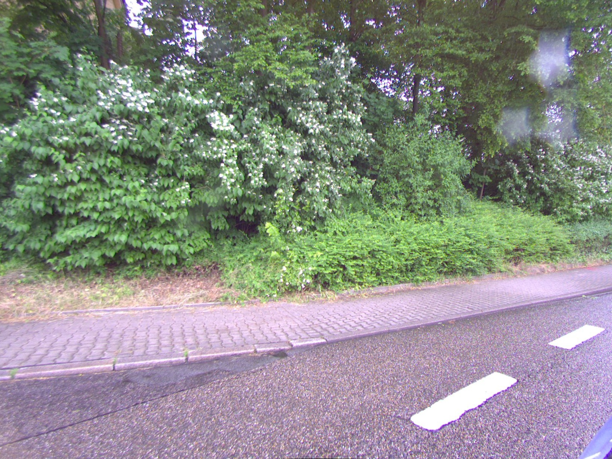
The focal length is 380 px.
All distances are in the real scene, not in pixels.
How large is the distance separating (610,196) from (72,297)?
1625 centimetres

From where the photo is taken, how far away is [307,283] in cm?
698

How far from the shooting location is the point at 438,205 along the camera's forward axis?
30.8 ft

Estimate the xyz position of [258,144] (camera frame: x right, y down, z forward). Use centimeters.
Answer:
(-86, -151, 697)

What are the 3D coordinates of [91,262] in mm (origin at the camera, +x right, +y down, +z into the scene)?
(-3488, 524, 6352)

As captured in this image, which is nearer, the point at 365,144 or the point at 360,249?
the point at 360,249

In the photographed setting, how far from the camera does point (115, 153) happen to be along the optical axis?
610 cm

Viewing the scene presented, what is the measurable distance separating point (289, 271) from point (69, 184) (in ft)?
11.8

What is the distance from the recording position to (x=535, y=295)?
7.36 m

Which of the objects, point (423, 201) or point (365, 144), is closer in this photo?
point (423, 201)

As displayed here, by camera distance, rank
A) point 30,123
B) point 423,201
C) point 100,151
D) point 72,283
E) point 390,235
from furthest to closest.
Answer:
1. point 423,201
2. point 390,235
3. point 72,283
4. point 100,151
5. point 30,123

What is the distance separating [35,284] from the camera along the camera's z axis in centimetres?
636

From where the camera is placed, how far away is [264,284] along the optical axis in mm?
6684

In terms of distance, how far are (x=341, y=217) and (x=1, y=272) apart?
19.9ft

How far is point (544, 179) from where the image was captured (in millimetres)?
12442

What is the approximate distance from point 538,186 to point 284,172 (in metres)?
10.6

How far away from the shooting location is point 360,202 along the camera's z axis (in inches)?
355

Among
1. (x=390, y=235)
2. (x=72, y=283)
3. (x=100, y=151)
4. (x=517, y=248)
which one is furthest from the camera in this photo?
(x=517, y=248)

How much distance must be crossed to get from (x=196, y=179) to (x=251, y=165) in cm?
103

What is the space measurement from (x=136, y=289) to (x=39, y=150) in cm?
241

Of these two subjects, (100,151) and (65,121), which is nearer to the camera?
(65,121)

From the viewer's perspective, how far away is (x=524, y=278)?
917 cm

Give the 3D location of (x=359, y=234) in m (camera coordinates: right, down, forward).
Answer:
(1.09, 0.09, 7.65)
